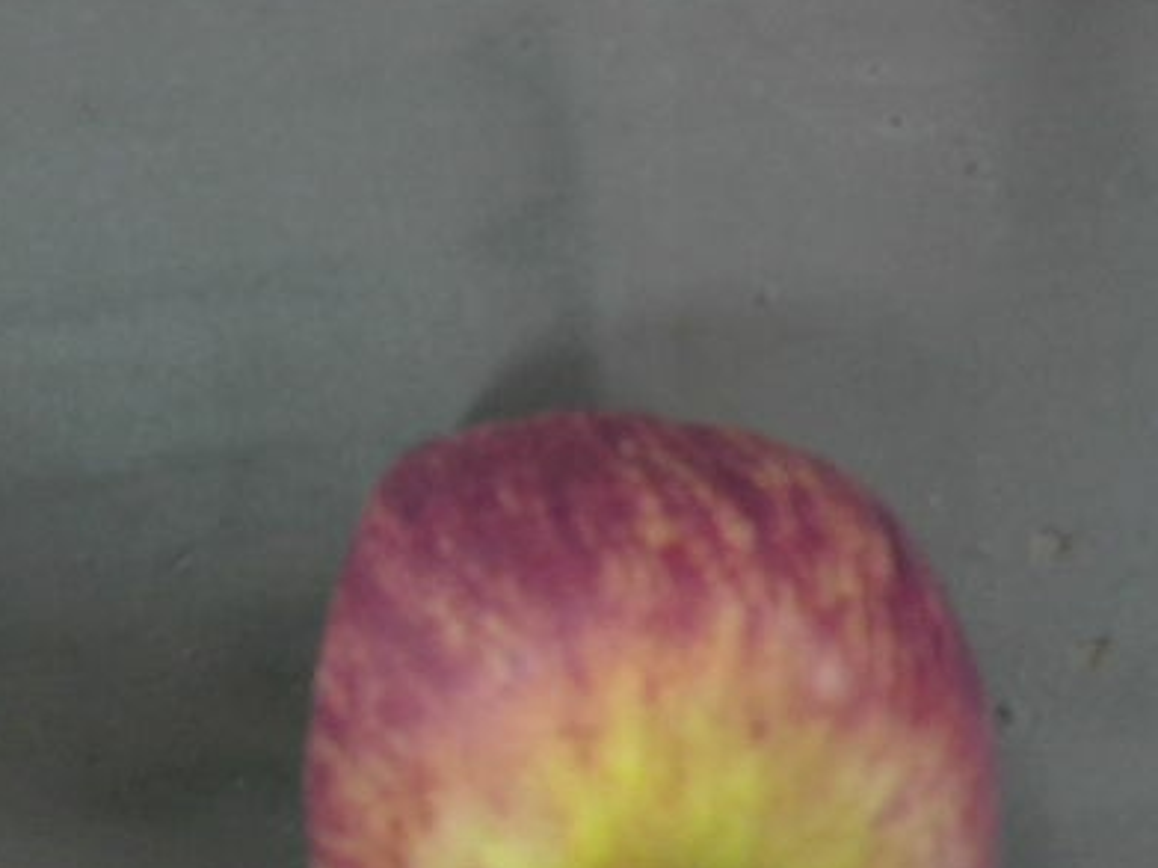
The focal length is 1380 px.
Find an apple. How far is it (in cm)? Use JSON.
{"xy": [653, 777], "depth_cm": 10.0}
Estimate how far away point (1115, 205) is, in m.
0.148
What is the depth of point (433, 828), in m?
0.102
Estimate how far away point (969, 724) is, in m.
0.112
